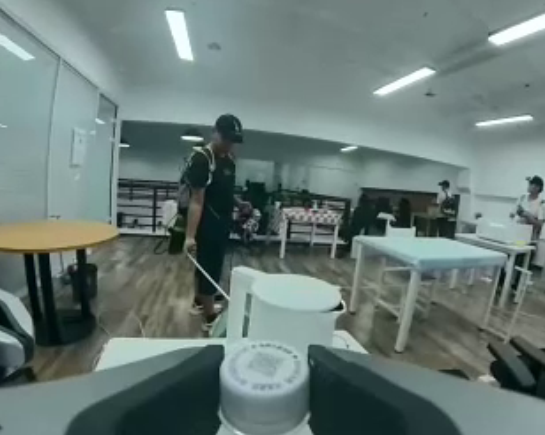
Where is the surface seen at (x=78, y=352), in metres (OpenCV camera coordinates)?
(-1.291, 0.911, 1.441)

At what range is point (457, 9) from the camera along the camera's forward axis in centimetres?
251.7

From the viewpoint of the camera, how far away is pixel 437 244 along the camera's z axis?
2.282 meters

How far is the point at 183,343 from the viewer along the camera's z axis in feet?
1.897

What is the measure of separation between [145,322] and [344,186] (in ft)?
15.188

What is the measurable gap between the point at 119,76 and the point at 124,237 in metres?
3.034

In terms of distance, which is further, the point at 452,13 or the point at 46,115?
the point at 452,13

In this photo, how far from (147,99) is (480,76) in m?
5.938

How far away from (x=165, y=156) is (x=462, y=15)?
5.776 meters

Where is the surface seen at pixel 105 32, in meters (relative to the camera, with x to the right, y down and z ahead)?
(-2.594, -2.894, 3.261)

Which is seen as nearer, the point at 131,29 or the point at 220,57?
the point at 131,29

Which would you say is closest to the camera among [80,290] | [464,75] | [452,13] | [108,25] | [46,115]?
[80,290]

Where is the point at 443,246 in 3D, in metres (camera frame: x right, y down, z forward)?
(1.556, 0.267, 2.209)

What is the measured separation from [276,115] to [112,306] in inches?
162.02

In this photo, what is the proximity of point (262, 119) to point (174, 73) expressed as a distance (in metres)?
1.868

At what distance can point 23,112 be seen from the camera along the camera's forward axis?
1785mm

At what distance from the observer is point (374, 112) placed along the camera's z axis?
16.767 ft

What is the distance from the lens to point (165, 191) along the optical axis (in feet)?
17.439

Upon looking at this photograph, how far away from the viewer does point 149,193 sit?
5.222 metres

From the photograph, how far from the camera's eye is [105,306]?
83.63 inches

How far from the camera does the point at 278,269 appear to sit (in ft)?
12.080

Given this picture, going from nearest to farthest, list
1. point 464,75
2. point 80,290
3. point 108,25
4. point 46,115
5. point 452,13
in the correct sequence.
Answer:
point 80,290, point 46,115, point 452,13, point 108,25, point 464,75

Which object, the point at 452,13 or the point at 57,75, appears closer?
the point at 57,75
